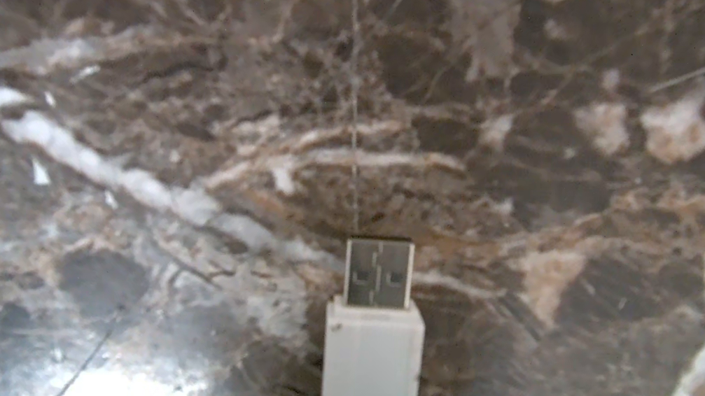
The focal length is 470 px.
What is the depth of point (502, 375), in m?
0.096
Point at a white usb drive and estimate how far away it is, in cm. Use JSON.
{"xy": [374, 322], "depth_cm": 8.5}
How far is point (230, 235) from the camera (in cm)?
8.8
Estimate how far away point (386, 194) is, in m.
0.087
